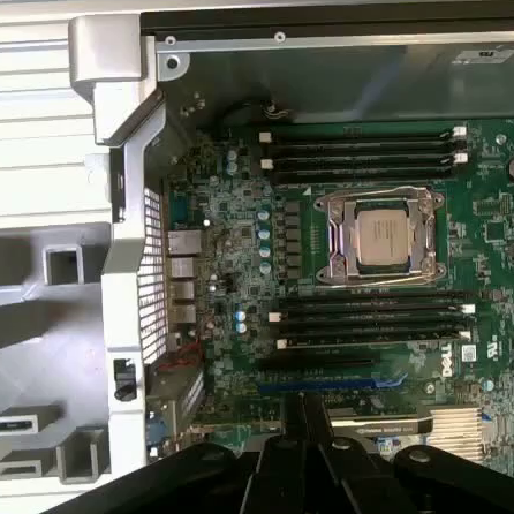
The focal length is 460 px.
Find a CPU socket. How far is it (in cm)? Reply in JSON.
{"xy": [380, 228], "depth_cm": 35.0}
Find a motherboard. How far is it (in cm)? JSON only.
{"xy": [370, 266], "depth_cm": 35.2}
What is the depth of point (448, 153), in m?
0.35
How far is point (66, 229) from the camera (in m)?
0.37
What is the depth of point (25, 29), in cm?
37.7
